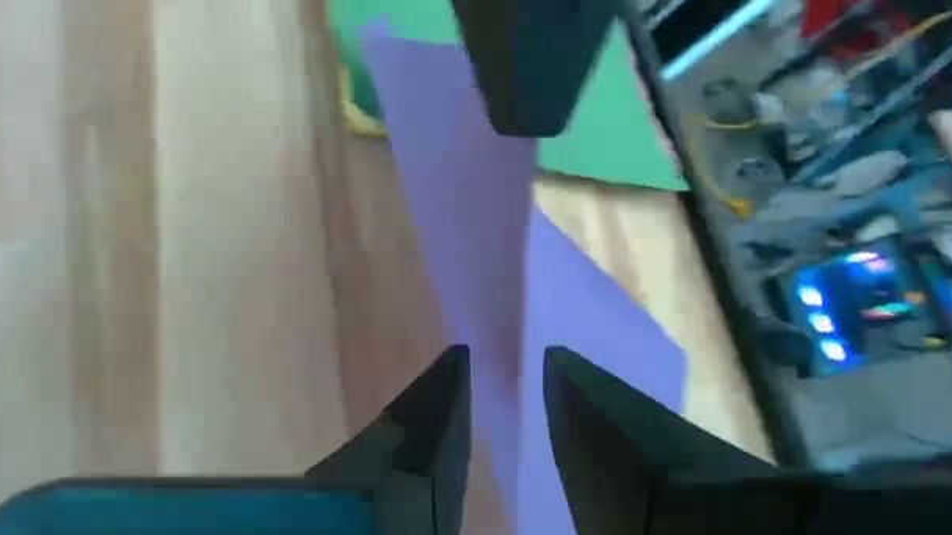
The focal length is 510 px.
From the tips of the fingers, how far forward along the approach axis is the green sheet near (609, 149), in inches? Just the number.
12.6
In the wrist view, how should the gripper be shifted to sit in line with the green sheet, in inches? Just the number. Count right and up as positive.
(4.0, 0.6)
